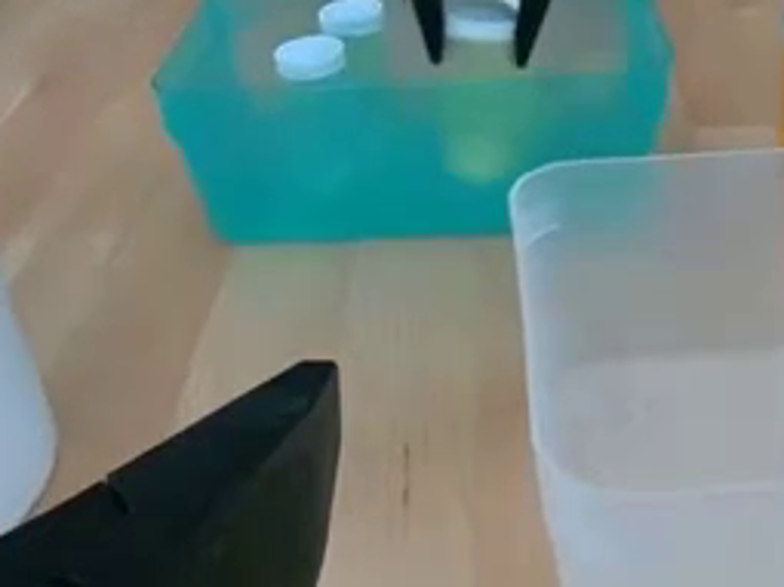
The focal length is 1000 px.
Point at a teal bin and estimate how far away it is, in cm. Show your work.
Position in the image: (352, 142)
Opposite edges: (165, 115), (666, 87)
Size in the image = sqrt((666 - 165)^2 + (115 - 87)^2) = 502 px
Actual size ≈ 18.0 cm
Depth = focal length * actual size / size in the image = 1000 * 18.0 / 502 = 35.9 cm
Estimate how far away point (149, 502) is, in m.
0.07
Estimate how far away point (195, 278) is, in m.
0.38
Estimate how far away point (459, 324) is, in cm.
34.9
